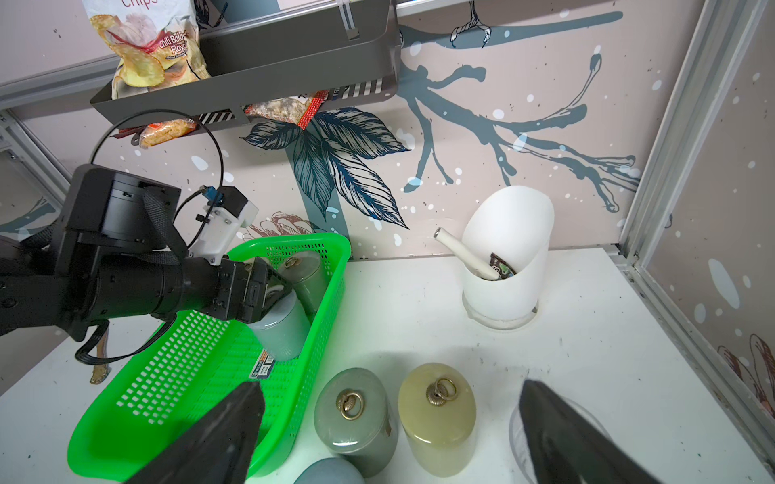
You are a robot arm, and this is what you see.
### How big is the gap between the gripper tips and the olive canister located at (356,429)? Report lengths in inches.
Around 8.5 in.

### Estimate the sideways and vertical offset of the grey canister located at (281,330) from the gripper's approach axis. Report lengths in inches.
6.4 in left, 8.1 in down.

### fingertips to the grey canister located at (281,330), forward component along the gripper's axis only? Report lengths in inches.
Around 9.6 in.

